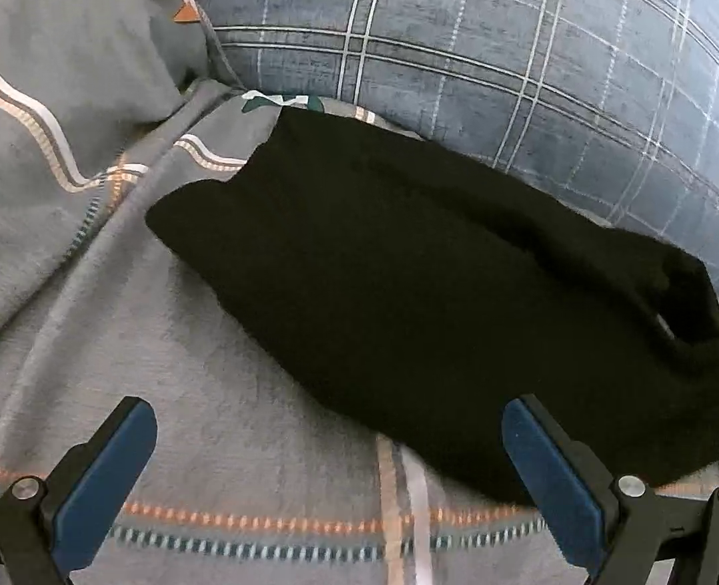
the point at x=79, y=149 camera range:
17.5 centimeters
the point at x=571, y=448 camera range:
8.3 centimeters
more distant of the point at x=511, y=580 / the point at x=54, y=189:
the point at x=54, y=189
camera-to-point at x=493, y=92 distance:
31.3 centimeters
